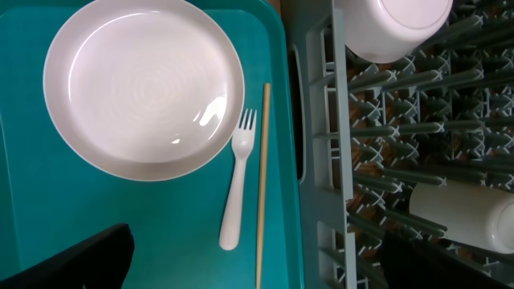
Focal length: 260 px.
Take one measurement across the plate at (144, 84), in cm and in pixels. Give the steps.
Real size ≈ 18.6 cm
Opposite edges: (43, 90), (243, 90)
Apparent size = 243 − 43 = 200 px
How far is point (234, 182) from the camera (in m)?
0.290
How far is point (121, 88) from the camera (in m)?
0.265
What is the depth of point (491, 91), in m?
0.361
